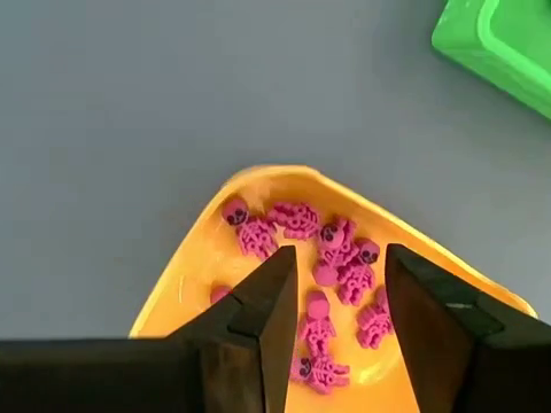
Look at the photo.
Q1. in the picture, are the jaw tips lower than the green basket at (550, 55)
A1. yes

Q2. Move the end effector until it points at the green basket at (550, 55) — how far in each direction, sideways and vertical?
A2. right by 113 mm, then up by 62 mm

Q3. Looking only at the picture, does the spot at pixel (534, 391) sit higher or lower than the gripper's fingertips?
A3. lower

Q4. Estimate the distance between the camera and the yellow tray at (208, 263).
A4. 171 mm

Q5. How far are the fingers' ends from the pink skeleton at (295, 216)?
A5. 62 mm

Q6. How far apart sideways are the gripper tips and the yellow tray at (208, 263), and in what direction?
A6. left by 54 mm

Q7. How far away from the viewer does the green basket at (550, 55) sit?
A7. 185 mm

